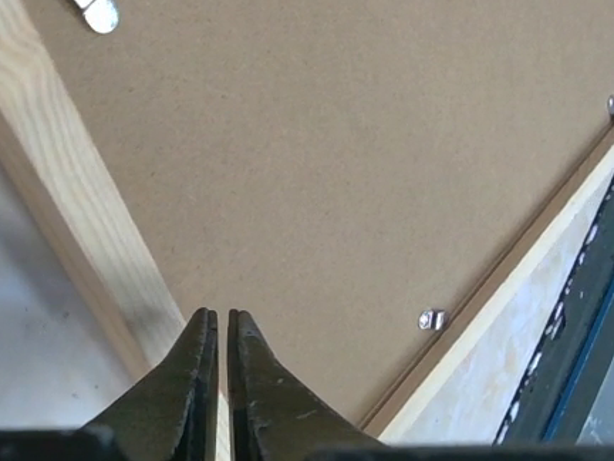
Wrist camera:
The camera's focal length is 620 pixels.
Camera-to-spot at pixel (475, 32) range, in centimeters? Answer in a sentence.
The depth of the spot at pixel (475, 32) is 26.7 cm.

So how far away from us is the spot at pixel (130, 70) in this picture, in centimeters? Answer in a sentence.
The spot at pixel (130, 70) is at a depth of 15.1 cm.

Distance of the spot at pixel (154, 226) from the lens, in centimeters? Answer in a sentence.
The estimated depth of the spot at pixel (154, 226) from the camera is 16.5 cm.

i need the depth for the spot at pixel (121, 326)
Use centimeters. Answer in a sentence.
Looking through the camera, the spot at pixel (121, 326) is about 15.4 cm away.

